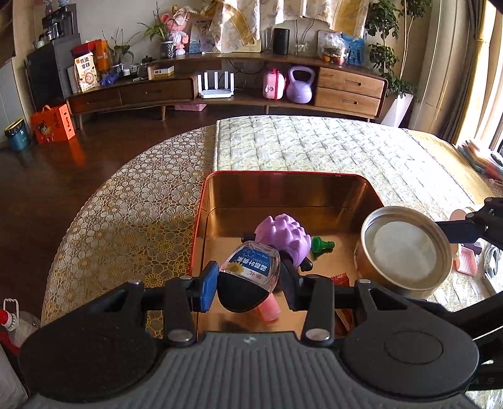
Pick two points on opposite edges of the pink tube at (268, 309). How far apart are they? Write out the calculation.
Physical size ≈ 1.7 cm
Opposite edges: (260, 314), (278, 304)
Apparent size = √((278 - 260)² + (314 - 304)²) = 21 px
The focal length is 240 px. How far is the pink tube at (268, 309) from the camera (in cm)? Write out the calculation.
Depth = focal length · physical size / apparent size = 240 · 1.7 / 21 = 19.4 cm
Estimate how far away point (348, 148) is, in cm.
42.0
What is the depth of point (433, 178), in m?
0.373
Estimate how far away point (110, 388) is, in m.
0.035
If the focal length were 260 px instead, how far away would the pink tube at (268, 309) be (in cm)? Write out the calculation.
Depth = focal length · physical size / apparent size = 260 · 1.7 / 21 = 21.0 cm
